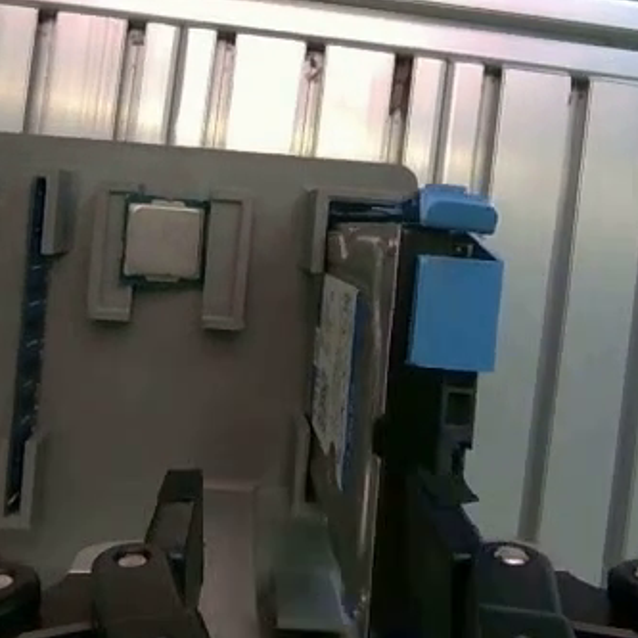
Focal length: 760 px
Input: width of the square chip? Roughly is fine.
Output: Side to side, the width of the square chip is about 3cm.
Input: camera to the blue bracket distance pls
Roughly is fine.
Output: The camera sees the blue bracket at a depth of 18cm.
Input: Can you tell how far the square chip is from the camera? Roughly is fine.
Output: From where the picture was taken, the square chip is about 32cm away.
